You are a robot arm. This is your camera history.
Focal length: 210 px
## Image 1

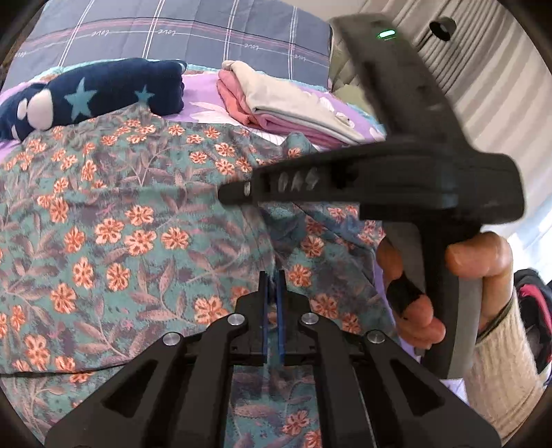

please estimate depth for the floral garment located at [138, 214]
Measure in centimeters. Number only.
12.4
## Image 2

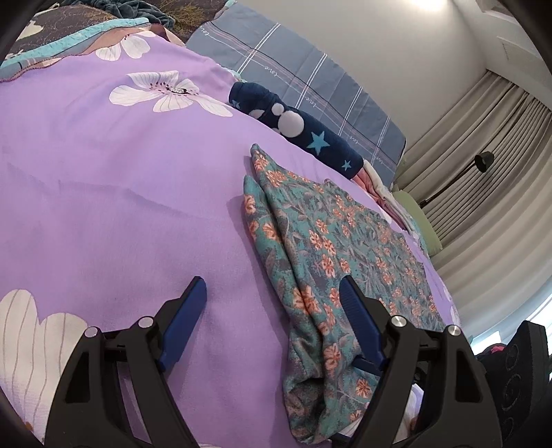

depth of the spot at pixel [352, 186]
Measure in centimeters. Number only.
47.5
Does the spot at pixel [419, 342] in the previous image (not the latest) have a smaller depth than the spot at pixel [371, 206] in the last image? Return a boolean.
True
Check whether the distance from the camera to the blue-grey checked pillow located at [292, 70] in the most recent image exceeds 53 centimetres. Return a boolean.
True
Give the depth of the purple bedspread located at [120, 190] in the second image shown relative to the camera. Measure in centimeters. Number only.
11.4
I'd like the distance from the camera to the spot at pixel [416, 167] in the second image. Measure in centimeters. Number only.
144.7
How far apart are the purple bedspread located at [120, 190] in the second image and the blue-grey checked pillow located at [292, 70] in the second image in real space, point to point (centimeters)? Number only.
101.7
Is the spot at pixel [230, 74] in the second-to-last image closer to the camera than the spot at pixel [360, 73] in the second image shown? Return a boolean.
True
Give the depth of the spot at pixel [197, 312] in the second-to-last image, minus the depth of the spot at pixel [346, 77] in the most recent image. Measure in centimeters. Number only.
-84.6
